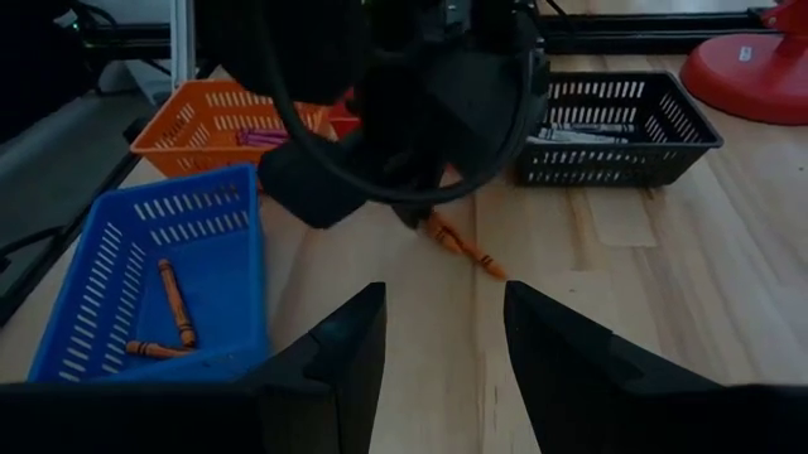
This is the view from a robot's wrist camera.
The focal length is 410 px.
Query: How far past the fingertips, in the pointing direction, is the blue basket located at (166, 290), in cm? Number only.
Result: 16.0
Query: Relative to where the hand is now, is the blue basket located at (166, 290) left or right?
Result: left
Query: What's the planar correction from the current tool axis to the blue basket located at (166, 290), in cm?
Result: left: 18.4, down: 8.8
